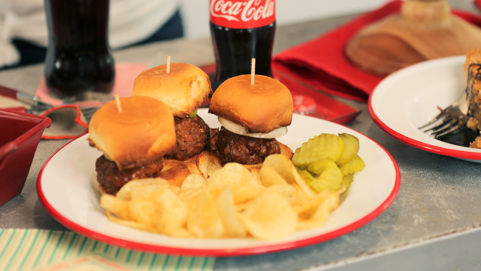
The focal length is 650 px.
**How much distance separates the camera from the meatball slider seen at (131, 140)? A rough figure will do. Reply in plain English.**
It's 46 cm away.

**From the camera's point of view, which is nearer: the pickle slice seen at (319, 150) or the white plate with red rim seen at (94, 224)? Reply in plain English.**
The white plate with red rim is nearer.

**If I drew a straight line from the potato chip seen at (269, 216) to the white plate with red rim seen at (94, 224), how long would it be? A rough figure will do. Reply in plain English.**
I'd say 12 cm.

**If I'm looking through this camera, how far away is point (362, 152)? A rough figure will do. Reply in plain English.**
About 53 cm from the camera.

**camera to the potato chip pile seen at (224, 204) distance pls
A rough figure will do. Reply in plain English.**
I'd say 43 cm.

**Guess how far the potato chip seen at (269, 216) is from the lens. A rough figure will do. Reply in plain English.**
Roughly 43 cm.

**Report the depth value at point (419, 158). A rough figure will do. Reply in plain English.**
The camera is 58 cm from point (419, 158).

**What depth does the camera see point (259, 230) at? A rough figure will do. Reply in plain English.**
Point (259, 230) sits about 42 cm away.

